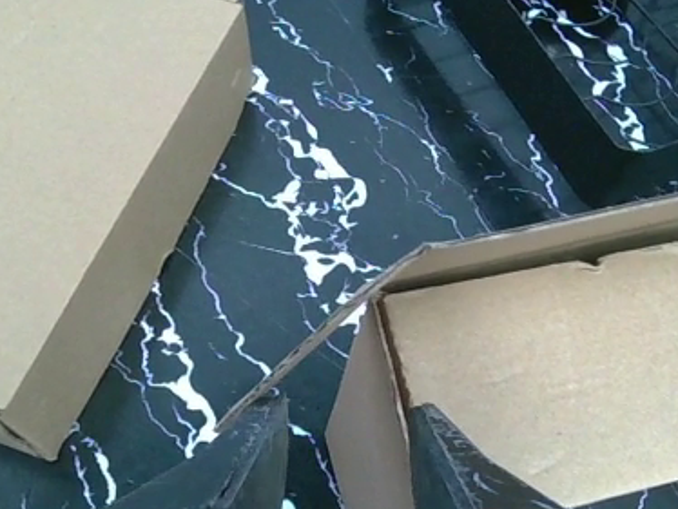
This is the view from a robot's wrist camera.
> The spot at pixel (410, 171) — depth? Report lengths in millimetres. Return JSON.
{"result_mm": 430}
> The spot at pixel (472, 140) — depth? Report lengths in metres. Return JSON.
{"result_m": 0.44}
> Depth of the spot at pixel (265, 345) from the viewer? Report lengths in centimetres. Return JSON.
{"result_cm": 37}
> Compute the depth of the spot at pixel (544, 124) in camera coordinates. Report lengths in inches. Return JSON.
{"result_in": 16}
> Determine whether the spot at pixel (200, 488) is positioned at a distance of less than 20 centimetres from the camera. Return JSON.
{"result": true}
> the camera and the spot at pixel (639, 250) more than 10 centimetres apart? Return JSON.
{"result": true}
